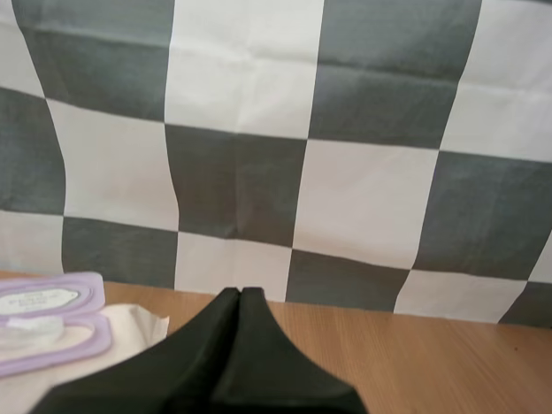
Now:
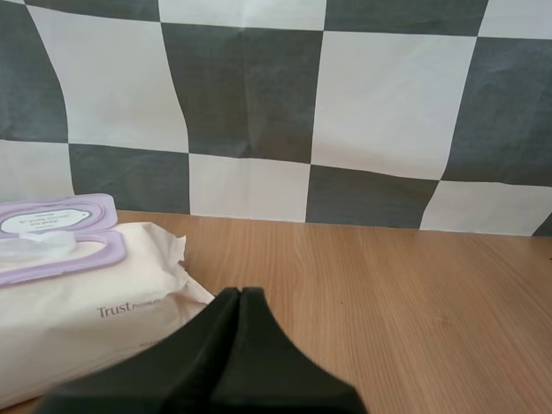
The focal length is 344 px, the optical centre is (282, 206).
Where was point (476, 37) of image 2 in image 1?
[438, 151]
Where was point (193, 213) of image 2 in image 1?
[177, 288]
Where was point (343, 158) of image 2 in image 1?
[322, 245]
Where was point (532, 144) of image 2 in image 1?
[491, 242]
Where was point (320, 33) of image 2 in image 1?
[304, 141]
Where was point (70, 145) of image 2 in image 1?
[65, 218]
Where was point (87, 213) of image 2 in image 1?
[75, 293]
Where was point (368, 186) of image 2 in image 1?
[345, 271]
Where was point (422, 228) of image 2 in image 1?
[396, 312]
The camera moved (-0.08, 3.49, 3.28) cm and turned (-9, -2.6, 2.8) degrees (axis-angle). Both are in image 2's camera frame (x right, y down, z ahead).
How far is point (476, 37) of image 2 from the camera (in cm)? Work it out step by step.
In image 1: (438, 151)
Lens distortion: small
With the camera's turn undone = (438, 151) rotated by (9, 2.6, -2.8) degrees = (460, 83)
Disparity in y = 83 - 37 = 46 px
Pixels from centre = 83 - 206 = -123 px
Depth = (focal length * move down - pixels from centre * move ahead) / disparity = (344 * 3.49 - (-123) * 3.28) / 46 = (1200.56 - (-403.44)) / 46 = 1604 / 46 = 34.9 cm
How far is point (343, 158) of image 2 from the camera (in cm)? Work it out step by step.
In image 1: (322, 245)
Lens distortion: small
With the camera's turn undone = (322, 245) rotated by (9, 2.6, -2.8) degrees = (338, 188)
Disparity in y = 188 - 158 = 30 px
Pixels from centre = 188 - 206 = -18 px
Depth = (focal length * move down - pixels from centre * move ahead) / disparity = (344 * 3.49 - (-18) * 3.28) / 30 = (1200.56 - (-59.04)) / 30 = 1259.6 / 30 = 42.0 cm
